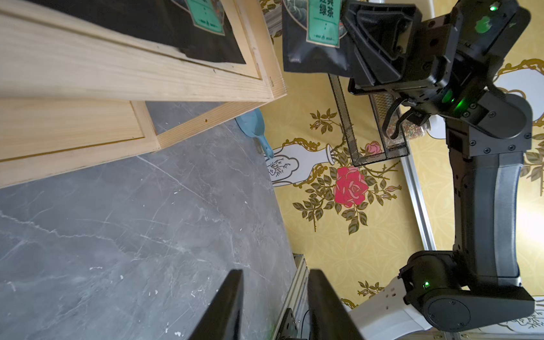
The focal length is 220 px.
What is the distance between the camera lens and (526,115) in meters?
0.222

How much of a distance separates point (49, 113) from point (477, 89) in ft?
1.525

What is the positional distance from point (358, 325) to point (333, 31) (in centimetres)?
41.5

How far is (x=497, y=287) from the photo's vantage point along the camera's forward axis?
11.19 inches

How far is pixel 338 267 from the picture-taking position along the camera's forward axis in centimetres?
77.1

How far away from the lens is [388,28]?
0.205m

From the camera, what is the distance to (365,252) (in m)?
0.730

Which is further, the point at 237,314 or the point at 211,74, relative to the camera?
the point at 211,74

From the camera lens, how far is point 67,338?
8.30 inches

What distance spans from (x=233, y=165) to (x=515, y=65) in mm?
722

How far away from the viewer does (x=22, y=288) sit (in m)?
0.192

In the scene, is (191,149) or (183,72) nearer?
(183,72)

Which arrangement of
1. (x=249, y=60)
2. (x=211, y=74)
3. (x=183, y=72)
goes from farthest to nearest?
(x=249, y=60)
(x=211, y=74)
(x=183, y=72)

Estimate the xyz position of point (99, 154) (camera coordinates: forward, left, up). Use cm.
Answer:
(24.6, 19.7, 1.7)

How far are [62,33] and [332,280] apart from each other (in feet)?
2.878

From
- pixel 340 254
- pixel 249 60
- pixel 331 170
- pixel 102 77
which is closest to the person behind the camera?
pixel 102 77

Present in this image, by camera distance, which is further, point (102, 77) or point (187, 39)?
point (187, 39)

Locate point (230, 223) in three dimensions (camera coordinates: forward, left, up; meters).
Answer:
(0.471, 0.089, -0.106)

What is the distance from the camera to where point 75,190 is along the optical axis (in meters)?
0.240

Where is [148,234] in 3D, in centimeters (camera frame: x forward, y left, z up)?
(30.2, 17.0, -8.2)

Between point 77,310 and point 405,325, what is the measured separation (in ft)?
1.390

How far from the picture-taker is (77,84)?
69mm

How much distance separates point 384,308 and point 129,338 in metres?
0.358
